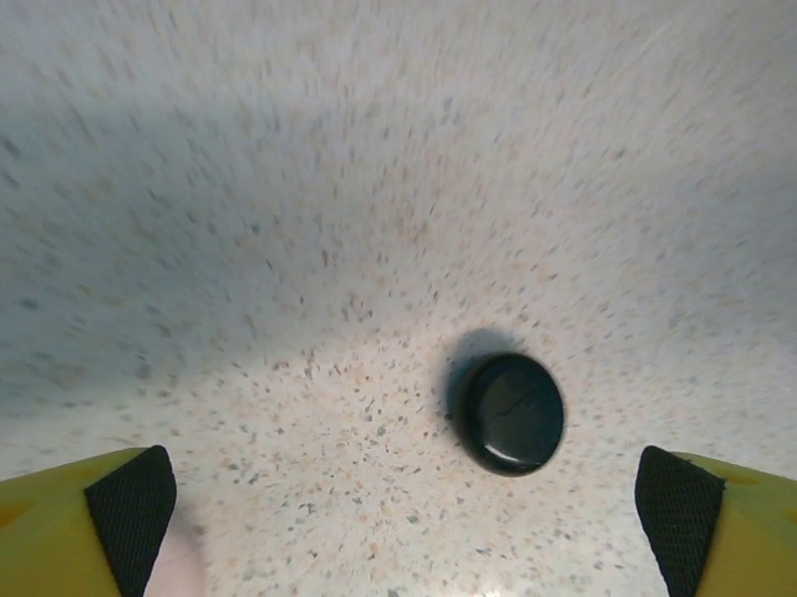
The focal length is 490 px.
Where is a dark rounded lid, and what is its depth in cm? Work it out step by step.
Location: (507, 411)
Opposite edges: (467, 371), (552, 455)
Size in the image = √((552 - 467)² + (455 - 371)²) = 120 px
Physical size ≈ 4.7 cm
Distance = focal length · physical size / size in the image = 490 · 4.7 / 120 = 19.2 cm
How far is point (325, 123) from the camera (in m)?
0.200
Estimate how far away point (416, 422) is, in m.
0.191
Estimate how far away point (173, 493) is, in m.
0.103
